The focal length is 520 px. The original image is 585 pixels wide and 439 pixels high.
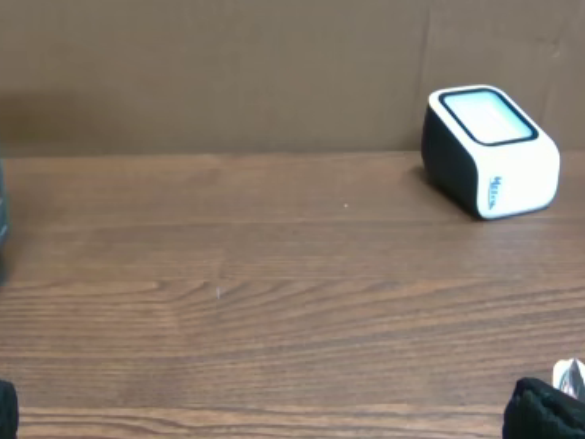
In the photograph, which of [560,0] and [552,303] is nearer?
[552,303]

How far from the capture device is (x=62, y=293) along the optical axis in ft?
1.267

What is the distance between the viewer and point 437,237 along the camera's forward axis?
461 mm

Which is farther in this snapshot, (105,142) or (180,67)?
(105,142)

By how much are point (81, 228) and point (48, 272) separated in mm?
70

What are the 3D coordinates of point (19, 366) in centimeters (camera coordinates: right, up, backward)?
(-17.6, -9.5, -32.1)

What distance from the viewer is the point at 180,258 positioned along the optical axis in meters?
0.430

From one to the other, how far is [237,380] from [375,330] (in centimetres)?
10.3

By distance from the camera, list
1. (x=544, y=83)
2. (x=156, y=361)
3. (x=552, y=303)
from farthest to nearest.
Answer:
(x=544, y=83) → (x=552, y=303) → (x=156, y=361)

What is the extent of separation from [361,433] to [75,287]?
0.242 metres

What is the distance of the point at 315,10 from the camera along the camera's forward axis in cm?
55.9

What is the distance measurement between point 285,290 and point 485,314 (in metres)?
0.144

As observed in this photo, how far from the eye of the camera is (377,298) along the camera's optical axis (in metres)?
0.388

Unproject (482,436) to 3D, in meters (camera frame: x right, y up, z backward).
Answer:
(0.102, -0.118, -0.287)

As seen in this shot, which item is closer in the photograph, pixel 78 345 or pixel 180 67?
pixel 78 345

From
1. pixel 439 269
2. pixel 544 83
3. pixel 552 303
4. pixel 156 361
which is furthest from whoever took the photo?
pixel 544 83

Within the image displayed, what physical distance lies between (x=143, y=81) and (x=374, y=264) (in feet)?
1.173

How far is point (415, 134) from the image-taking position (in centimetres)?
62.8

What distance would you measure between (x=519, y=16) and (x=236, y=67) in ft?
1.013

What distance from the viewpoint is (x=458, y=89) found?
52.9cm

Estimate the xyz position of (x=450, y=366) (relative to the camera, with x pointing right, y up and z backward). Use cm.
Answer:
(9.9, -9.2, -33.1)

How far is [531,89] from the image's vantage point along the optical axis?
23.67 inches

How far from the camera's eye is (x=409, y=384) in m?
0.317
